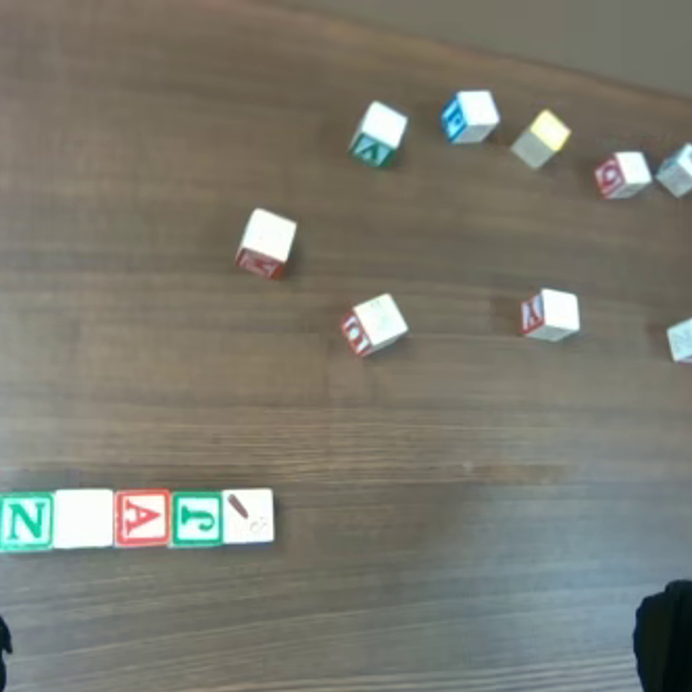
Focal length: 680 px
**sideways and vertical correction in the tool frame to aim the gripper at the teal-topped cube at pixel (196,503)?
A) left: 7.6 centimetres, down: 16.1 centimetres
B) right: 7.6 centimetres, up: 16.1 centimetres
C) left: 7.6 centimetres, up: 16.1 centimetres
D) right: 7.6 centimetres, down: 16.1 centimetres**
A

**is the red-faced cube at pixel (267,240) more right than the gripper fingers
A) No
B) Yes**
A

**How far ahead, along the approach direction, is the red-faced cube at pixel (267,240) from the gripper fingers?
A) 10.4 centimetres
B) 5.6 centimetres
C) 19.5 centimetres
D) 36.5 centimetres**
D

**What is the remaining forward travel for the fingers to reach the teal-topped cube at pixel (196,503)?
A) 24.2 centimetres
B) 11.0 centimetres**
A

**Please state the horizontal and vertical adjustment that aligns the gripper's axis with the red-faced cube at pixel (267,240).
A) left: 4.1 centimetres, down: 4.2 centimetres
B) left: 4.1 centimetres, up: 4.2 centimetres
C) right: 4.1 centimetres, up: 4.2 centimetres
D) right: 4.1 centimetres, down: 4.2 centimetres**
A

